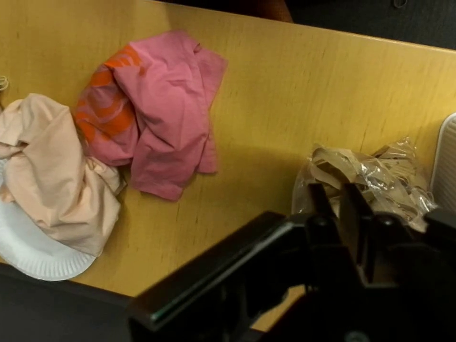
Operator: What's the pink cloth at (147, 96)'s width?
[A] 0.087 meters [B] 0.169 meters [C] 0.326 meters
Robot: [B] 0.169 meters
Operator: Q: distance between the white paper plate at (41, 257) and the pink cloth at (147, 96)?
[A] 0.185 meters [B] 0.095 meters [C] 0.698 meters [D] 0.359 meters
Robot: [D] 0.359 meters
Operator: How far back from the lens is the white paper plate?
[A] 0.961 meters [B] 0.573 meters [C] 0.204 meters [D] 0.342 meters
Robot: [B] 0.573 meters
